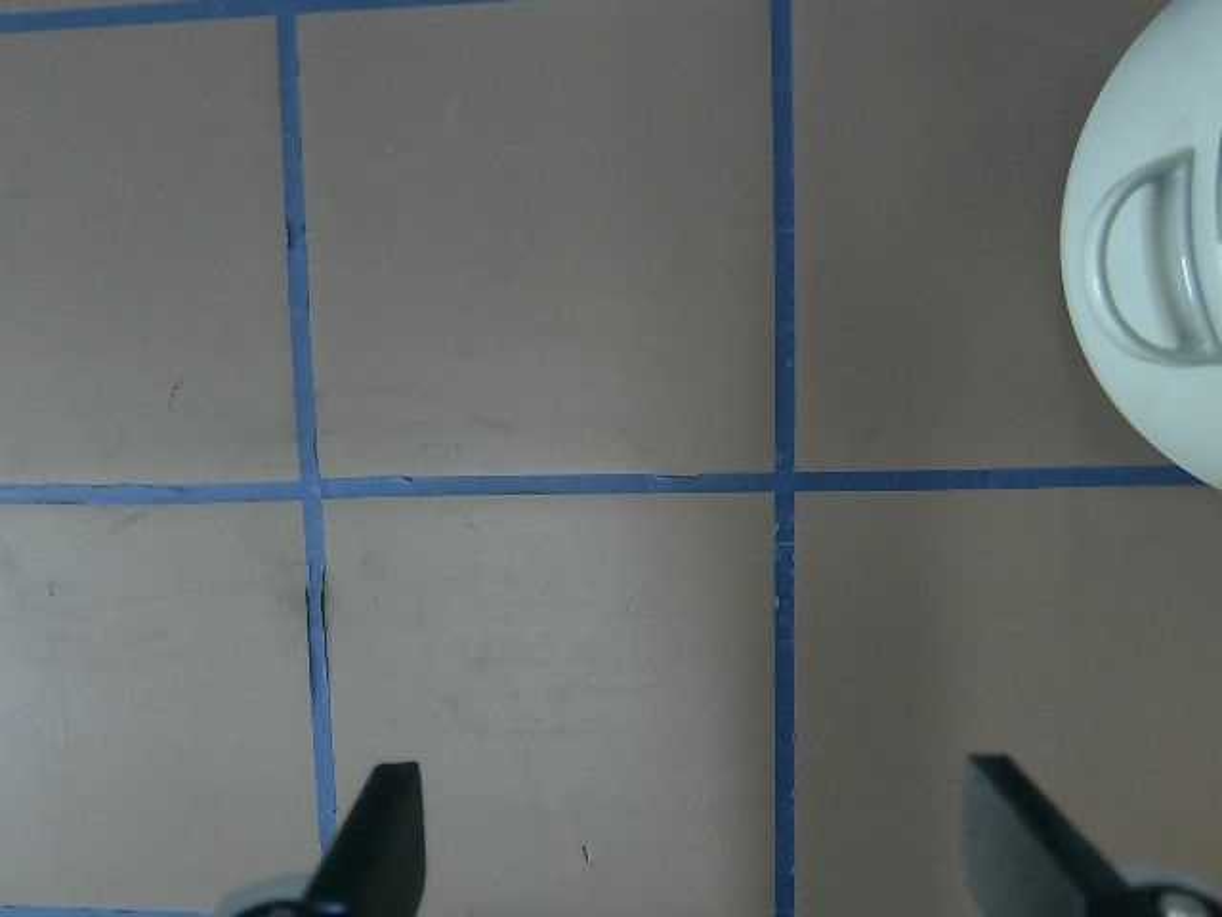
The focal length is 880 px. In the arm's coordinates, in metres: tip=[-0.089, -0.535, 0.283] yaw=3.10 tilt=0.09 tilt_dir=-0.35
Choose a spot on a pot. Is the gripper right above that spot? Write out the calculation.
Pot: at (1142, 258)
Spot straight below the gripper: (688, 532)
Gap right in the picture ≈ 0.160 m
Gap up in the picture ≈ 0.114 m
Picture right, in the arm's axes = (cos(yaw), sin(yaw)) = (cos(3.10), sin(3.10)) = (-0.999, 0.042)
Picture up, in the arm's axes = (-sin(yaw), cos(yaw)) = (-0.042, -0.999)
Move = gap right · picture right + gap up · picture up = 0.160 · (-0.999, 0.042) + 0.114 · (-0.042, -0.999) = (-0.165, -0.107) m
Target = tip + move = (-0.089, -0.535) + (-0.165, -0.107) = (-0.254, -0.642) m
Distance to move = √((-0.165)² + (-0.107)²) = 0.197 m
Lined up (within 0.02 m)? 0.197 ≥ 0.02, so no
